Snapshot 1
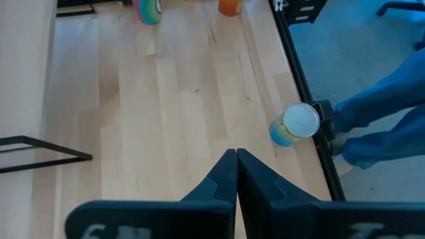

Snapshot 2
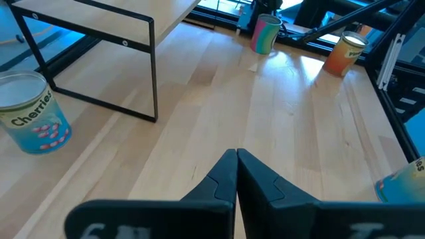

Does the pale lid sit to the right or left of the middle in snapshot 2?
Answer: left
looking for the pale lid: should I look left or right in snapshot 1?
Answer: right
